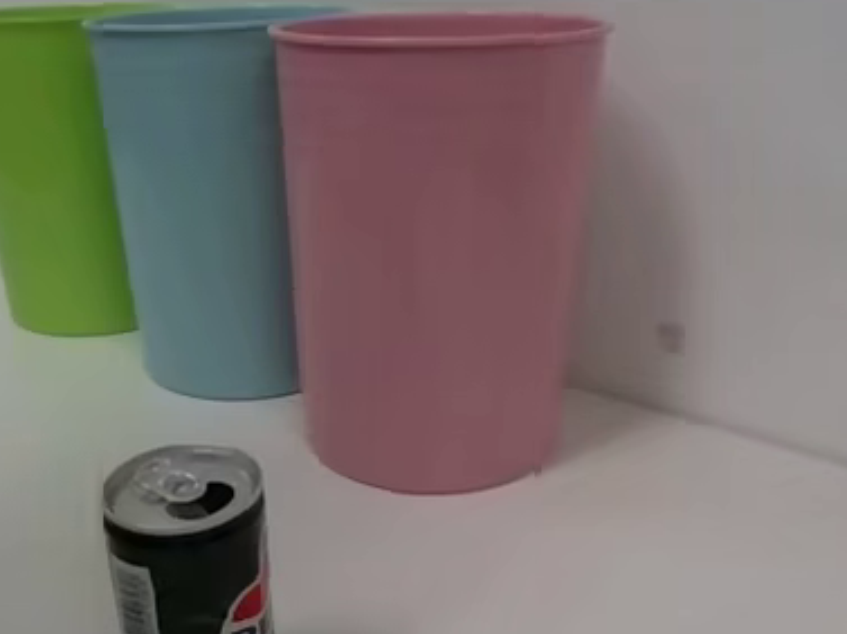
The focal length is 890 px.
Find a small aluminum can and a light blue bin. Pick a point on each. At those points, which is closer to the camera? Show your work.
Small aluminum can: at (196, 608), depth ≈ 28.1 cm
Light blue bin: at (207, 196), depth ≈ 50.7 cm
Comparison: 28.1 < 50.7
Closer to the camera: small aluminum can
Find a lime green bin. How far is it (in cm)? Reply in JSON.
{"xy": [41, 165], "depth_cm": 61.0}
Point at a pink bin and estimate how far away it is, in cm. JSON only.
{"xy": [439, 243], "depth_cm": 40.5}
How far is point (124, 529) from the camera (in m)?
0.271
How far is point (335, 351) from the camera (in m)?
0.455
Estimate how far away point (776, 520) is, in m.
0.443
